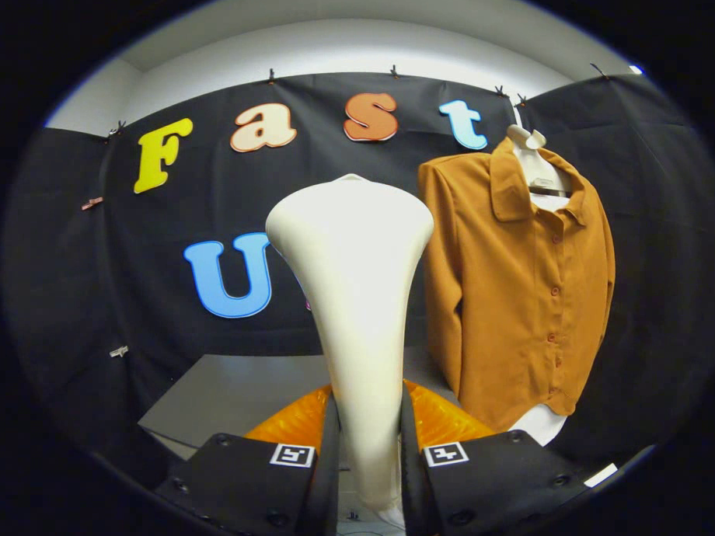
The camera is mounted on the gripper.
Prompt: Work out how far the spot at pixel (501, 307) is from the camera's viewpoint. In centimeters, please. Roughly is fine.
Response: 33

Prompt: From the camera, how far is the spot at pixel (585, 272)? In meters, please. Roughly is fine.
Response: 0.33

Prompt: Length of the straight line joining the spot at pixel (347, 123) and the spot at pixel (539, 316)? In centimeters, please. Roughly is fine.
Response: 90

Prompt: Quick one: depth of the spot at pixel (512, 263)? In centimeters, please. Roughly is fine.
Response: 33

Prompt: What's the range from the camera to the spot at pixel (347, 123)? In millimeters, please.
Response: 792

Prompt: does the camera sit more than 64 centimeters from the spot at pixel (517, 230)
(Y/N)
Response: N

